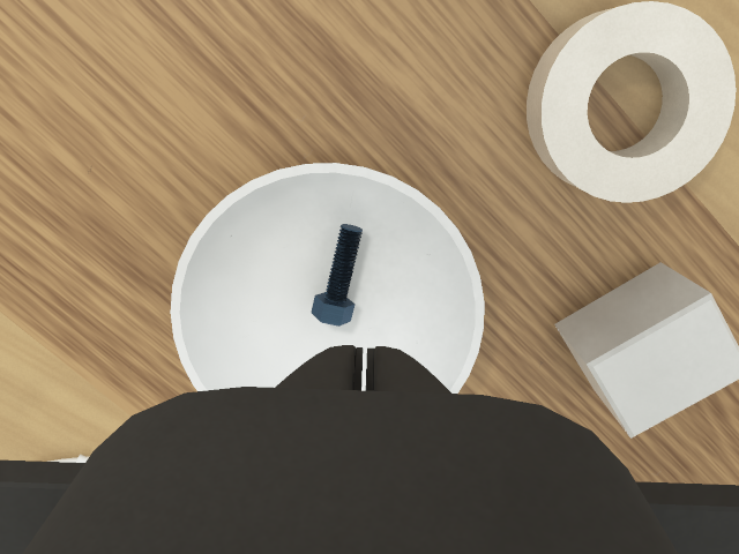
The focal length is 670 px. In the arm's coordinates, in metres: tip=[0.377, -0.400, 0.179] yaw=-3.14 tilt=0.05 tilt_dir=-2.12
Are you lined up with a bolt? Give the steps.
Bolt: pixel (340, 279)
Going straight down, the gripper lands at: (361, 262)
Error right in the picture ≈ -0.007 m
Error up in the picture ≈ -0.003 m
Picture right, in the arm's axes = (cos(yaw), sin(yaw)) = (cos(-3.14), sin(-3.14)) = (-1.000, -0.002)
Picture up, in the arm's axes = (-sin(yaw), cos(yaw)) = (0.002, -1.000)
Move = error right · picture right + error up · picture up = -0.007 · (-1.000, -0.002) + (-0.003) · (0.002, -1.000) = (0.007, 0.003) m
New position = tip + move = (0.377, -0.400) + (0.007, 0.003) = (0.384, -0.397) m
Length of the move = √(0.007² + 0.003²) = 0.008 m
Lined up (within 0.02 m)? 0.008 < 0.02, so yes
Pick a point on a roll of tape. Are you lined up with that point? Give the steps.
Roll of tape: pixel (680, 120)
Going straight down, the gripper lands at: (361, 262)
Error right in the picture ≈ 0.100 m
Error up in the picture ≈ 0.054 m
Picture right, in the arm's axes = (cos(yaw), sin(yaw)) = (cos(-3.14), sin(-3.14)) = (-1.000, -0.002)
Picture up, in the arm's axes = (-sin(yaw), cos(yaw)) = (0.002, -1.000)
Move = error right · picture right + error up · picture up = 0.100 · (-1.000, -0.002) + 0.054 · (0.002, -1.000) = (-0.100, -0.054) m
New position = tip + move = (0.377, -0.400) + (-0.100, -0.054) = (0.277, -0.454) m
Length of the move = √((-0.100)² + (-0.054)²) = 0.114 m
Lined up (within 0.02 m)? 0.114 ≥ 0.02, so no
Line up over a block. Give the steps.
Block: pixel (652, 347)
Going straight down, the gripper lands at: (361, 262)
Error right in the picture ≈ 0.093 m
Error up in the picture ≈ -0.015 m
Picture right, in the arm's axes = (cos(yaw), sin(yaw)) = (cos(-3.14), sin(-3.14)) = (-1.000, -0.002)
Picture up, in the arm's axes = (-sin(yaw), cos(yaw)) = (0.002, -1.000)
Move = error right · picture right + error up · picture up = 0.093 · (-1.000, -0.002) + (-0.015) · (0.002, -1.000) = (-0.093, 0.015) m
New position = tip + move = (0.377, -0.400) + (-0.093, 0.015) = (0.284, -0.385) m
Length of the move = √((-0.093)² + 0.015²) = 0.094 m
Lined up before the move (within 0.02 m)? 0.094 ≥ 0.02, so no
